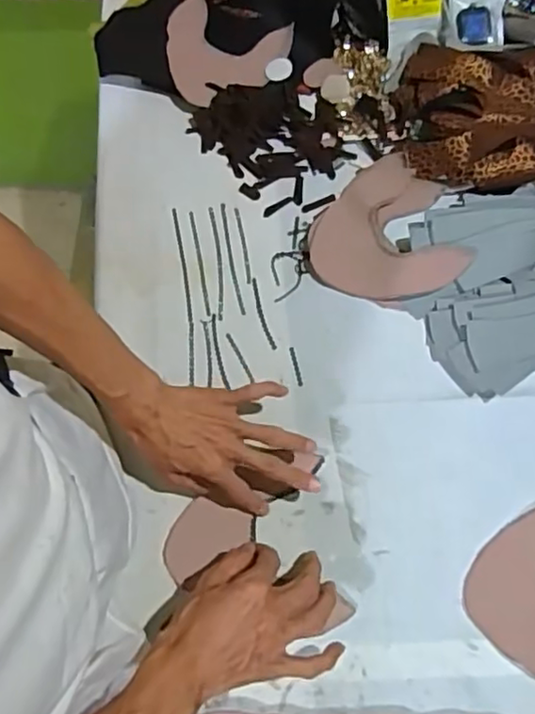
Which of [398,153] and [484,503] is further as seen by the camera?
[398,153]

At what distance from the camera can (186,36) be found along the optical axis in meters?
0.76

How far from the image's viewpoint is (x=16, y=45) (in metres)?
1.10

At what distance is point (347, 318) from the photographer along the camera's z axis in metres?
0.70

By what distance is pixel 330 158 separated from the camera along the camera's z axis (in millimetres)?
746

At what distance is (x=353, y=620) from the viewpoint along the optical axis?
0.63 m

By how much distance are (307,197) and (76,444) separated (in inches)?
15.81

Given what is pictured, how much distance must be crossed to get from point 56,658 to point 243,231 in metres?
0.48

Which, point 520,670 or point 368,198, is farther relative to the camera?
point 368,198

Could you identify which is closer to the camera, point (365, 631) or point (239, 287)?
point (365, 631)

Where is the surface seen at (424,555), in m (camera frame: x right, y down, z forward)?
(0.150, 0.185, 0.645)

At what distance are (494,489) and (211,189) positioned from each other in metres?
0.45

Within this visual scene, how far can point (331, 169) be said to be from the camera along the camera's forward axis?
0.74 m

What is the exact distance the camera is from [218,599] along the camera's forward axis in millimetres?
538

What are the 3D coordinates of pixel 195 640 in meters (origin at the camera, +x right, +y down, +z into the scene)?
(-0.060, 0.218, 0.517)

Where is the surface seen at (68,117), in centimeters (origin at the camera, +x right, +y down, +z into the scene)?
(-45.7, -55.2, 128.7)

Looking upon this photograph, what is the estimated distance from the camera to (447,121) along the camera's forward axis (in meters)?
0.69

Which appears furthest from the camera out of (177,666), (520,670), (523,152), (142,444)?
(523,152)

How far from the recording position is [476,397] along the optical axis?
67.8 cm

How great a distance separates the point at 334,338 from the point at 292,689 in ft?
1.10

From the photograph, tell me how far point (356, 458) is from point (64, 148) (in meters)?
1.10

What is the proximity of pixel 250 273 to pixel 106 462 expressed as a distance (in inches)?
10.55

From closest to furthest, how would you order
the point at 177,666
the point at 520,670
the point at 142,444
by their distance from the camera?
the point at 177,666
the point at 142,444
the point at 520,670
